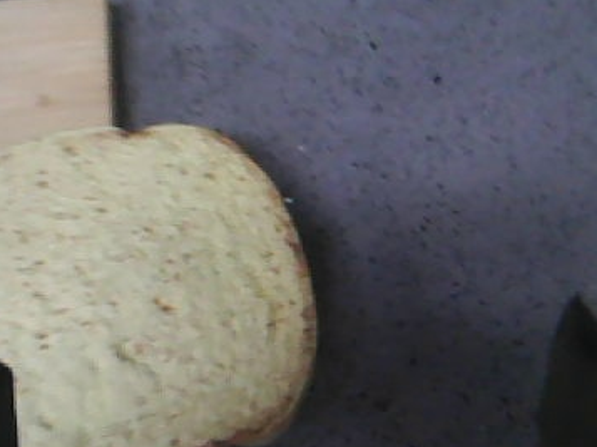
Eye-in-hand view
Q1. Do you know how far the fingertips are from the bread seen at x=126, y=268?
(A) 27.1in
(B) 9.4in
(C) 16.0in
(D) 5.6in
A1. D

